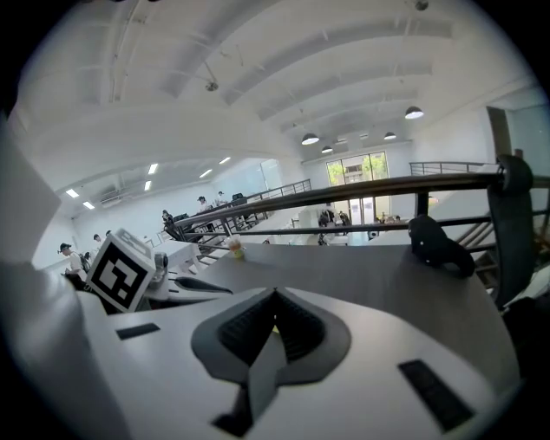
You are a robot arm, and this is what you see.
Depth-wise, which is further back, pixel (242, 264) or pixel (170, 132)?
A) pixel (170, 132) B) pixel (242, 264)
A) pixel (170, 132)
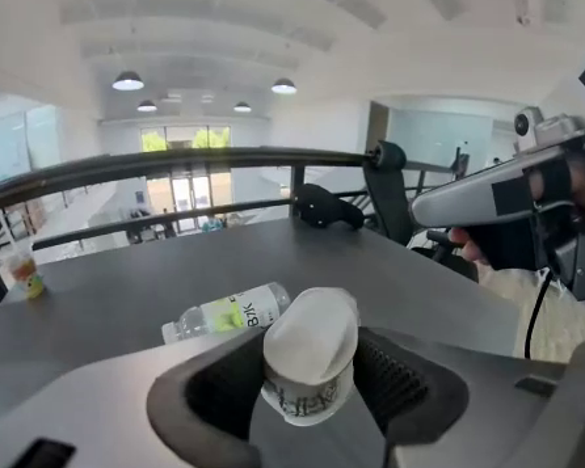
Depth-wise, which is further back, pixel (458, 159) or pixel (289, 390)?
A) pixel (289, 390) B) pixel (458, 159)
B) pixel (458, 159)
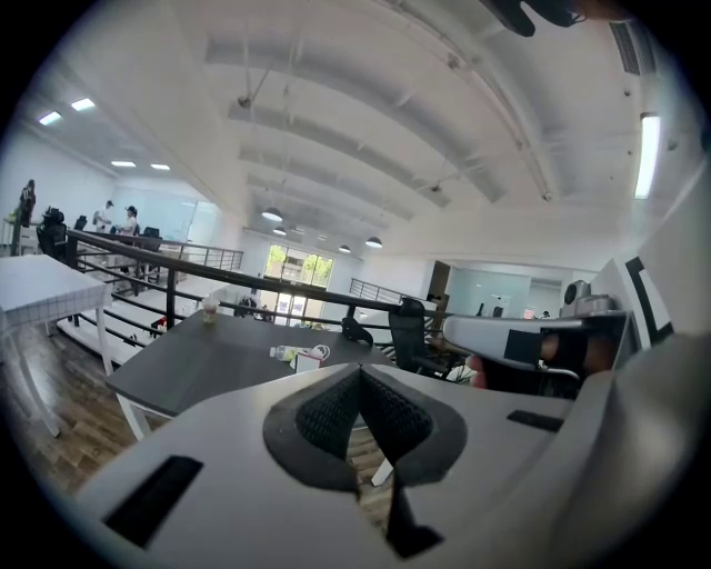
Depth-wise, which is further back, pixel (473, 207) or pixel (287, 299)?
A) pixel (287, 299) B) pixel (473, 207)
A) pixel (287, 299)
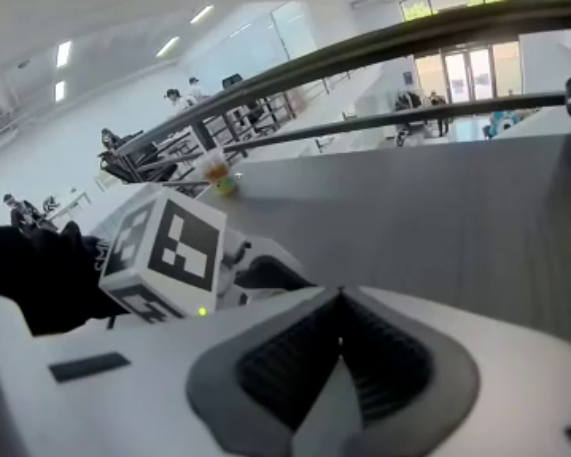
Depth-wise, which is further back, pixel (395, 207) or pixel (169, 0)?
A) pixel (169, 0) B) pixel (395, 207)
A) pixel (169, 0)
